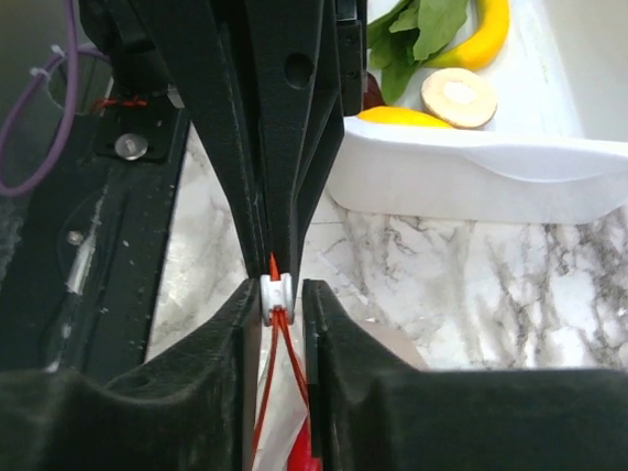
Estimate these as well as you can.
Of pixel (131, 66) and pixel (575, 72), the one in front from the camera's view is pixel (131, 66).
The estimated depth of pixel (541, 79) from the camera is 53.2 centimetres.
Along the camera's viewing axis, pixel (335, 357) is 8.5 centimetres out.
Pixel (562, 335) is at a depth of 40.5 centimetres.
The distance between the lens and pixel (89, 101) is 47.2 centimetres.
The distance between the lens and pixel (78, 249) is 40.1 centimetres.
